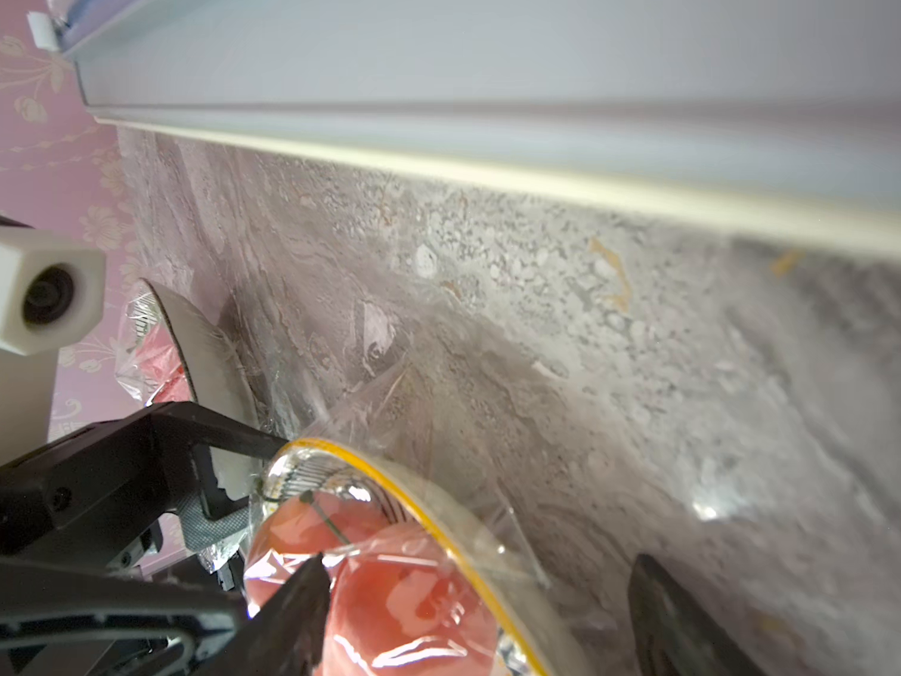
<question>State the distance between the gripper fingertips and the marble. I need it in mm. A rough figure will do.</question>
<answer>68 millimetres</answer>
